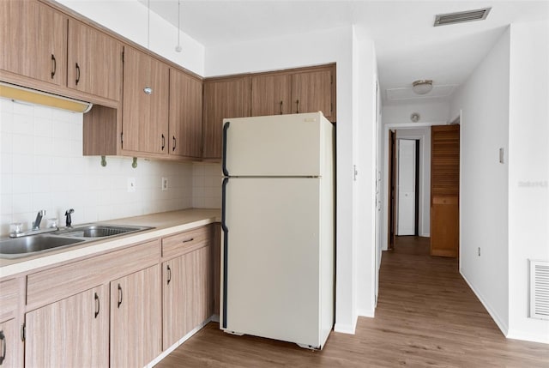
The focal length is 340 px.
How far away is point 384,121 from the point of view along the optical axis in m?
5.75

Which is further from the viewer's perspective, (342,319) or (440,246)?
(440,246)

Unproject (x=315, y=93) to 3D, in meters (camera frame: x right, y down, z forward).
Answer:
(0.34, -0.76, 2.86)

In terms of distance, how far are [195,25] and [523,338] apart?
361 centimetres

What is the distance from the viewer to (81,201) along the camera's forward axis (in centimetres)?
237

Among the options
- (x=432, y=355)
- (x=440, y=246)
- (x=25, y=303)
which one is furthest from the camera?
(x=440, y=246)

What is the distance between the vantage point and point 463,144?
171 inches

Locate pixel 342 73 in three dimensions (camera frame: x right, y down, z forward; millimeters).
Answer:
(553, -898, 2764)

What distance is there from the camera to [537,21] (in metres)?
2.65

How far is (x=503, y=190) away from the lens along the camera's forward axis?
9.20 ft

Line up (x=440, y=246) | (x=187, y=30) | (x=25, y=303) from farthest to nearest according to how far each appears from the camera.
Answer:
(x=440, y=246), (x=187, y=30), (x=25, y=303)

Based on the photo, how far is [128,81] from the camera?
93.5 inches

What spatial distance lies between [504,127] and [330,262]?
1.82 metres

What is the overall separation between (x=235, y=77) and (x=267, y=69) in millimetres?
327

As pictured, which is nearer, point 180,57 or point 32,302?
point 32,302

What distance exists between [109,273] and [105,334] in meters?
0.33

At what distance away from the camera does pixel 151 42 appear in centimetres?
259

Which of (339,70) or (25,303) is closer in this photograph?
(25,303)

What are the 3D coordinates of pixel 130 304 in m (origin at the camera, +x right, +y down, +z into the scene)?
(-0.84, 0.71, 2.00)

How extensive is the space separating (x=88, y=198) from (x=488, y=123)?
140 inches

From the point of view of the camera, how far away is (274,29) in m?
2.83

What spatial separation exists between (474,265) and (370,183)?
178 centimetres

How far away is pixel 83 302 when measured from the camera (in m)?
1.70
